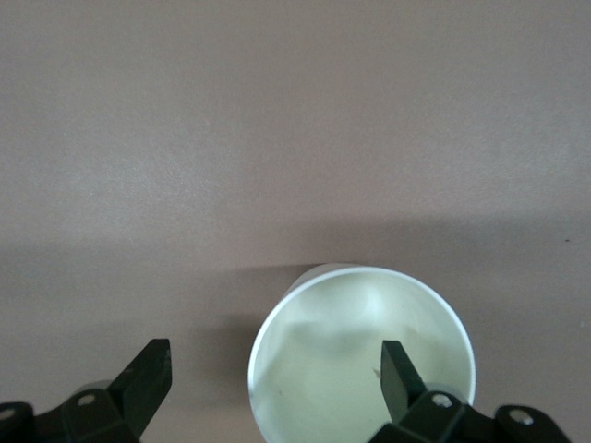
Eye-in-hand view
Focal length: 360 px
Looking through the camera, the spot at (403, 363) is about 5.1 inches away.
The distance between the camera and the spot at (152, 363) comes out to 5.2 inches.
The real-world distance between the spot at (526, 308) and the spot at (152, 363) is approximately 7.8 inches.
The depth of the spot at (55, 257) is 7.9 inches.
